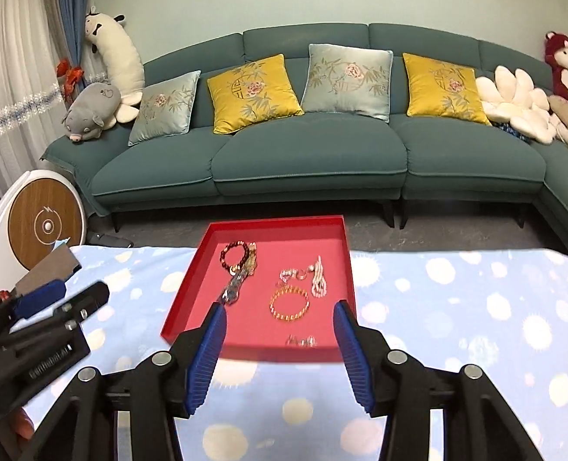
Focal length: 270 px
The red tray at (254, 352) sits 28 centimeters from the camera.
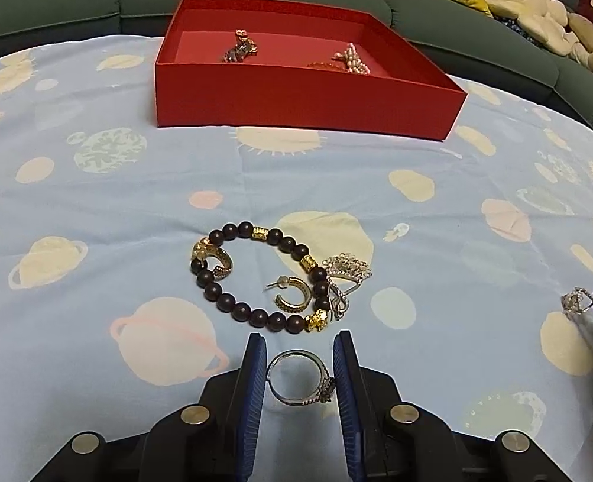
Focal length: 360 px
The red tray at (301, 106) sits 25 centimeters from the camera.
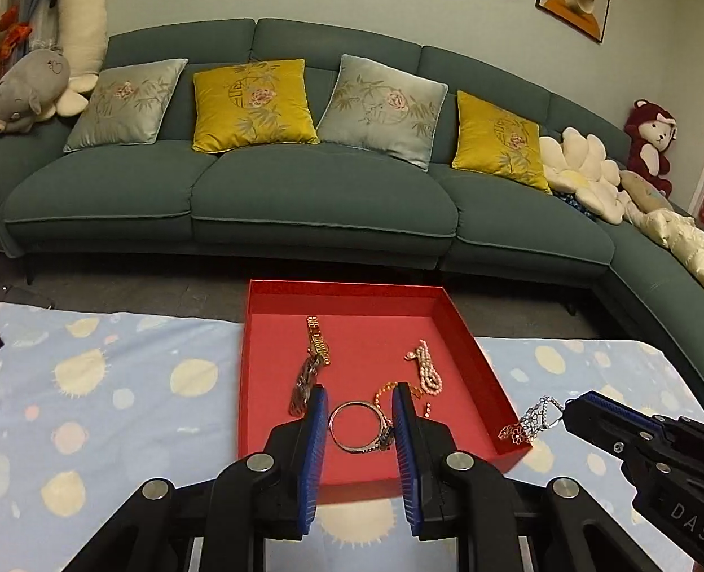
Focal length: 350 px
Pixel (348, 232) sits 87 centimeters from the camera.
